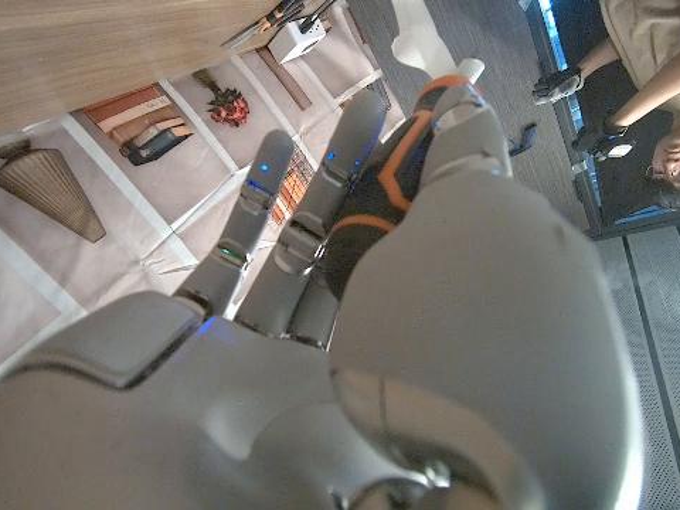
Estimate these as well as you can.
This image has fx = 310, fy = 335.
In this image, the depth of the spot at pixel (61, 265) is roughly 36.3 centimetres.
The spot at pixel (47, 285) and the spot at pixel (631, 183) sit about 247.0 centimetres from each other.
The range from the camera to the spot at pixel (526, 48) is 164.1 centimetres.
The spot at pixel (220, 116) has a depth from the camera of 57.7 centimetres.
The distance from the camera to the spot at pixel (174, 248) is 46.4 centimetres.
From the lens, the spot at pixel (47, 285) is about 35.0 centimetres away.
